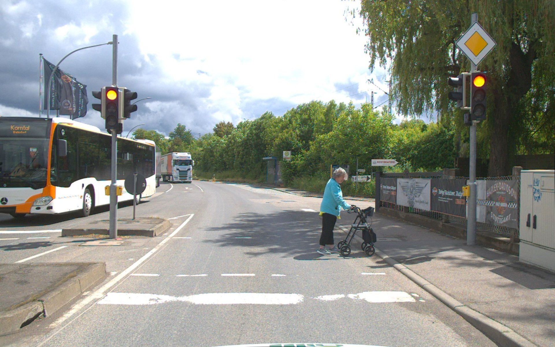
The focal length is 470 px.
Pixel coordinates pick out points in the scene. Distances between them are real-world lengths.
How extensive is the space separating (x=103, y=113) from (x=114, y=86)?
625 mm

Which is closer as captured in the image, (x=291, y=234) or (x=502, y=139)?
(x=291, y=234)

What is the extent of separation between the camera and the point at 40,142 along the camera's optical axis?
43.3 ft

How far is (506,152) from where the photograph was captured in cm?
1995

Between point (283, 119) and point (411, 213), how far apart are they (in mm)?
41335

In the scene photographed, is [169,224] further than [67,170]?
No

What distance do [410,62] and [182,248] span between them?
11.2m

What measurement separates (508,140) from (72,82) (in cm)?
2731

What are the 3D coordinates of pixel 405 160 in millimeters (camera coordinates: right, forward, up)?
(9806, 36941, 736)

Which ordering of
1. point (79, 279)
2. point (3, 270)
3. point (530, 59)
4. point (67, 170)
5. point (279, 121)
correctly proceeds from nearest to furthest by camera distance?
point (79, 279)
point (3, 270)
point (67, 170)
point (530, 59)
point (279, 121)

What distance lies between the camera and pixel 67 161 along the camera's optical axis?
47.3 feet

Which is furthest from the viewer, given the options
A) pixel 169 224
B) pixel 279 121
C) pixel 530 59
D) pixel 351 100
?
pixel 279 121

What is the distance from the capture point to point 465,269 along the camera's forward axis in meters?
6.92

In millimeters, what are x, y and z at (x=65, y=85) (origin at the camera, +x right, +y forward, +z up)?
(-14752, 31808, 5513)

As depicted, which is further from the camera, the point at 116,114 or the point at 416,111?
the point at 416,111

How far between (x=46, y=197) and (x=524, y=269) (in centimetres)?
1188

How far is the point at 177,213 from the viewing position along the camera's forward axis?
16.8m

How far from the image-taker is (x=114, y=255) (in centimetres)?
832

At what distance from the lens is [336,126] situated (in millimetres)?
37192

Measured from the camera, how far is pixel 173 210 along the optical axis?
18.2m

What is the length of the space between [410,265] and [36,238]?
820cm

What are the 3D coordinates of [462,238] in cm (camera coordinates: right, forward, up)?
(388, 1001, -138)

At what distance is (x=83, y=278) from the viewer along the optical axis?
5826 mm
